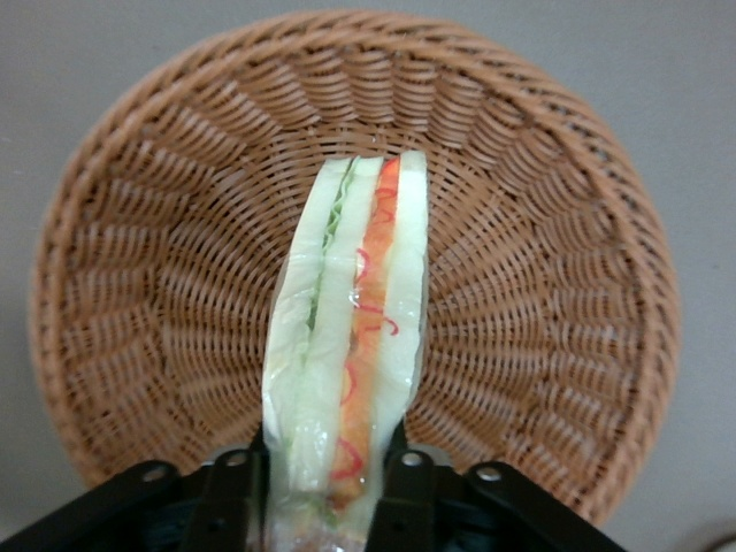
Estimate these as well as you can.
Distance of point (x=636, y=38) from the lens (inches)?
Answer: 8.8 in
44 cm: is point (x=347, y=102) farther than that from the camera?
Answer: no
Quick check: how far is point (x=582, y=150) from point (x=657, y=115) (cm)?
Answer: 9.0 cm
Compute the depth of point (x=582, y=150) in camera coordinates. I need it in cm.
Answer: 17.7 cm
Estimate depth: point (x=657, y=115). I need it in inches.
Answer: 9.1 in
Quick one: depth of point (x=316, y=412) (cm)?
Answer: 13.6 cm
